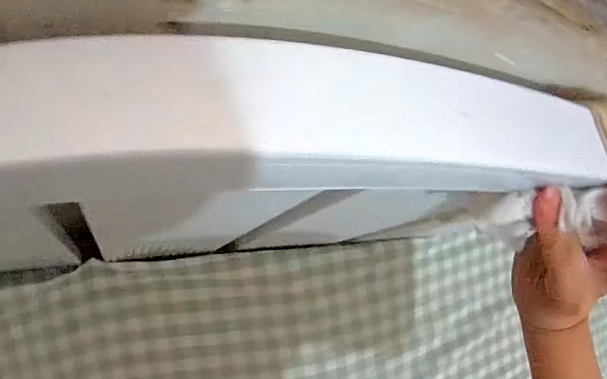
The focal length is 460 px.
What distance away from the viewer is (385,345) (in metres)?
0.551

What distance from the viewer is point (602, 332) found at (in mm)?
732

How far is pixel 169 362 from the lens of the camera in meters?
0.458

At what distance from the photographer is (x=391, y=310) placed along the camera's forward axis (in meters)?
0.556

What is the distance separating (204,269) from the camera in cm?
47.6
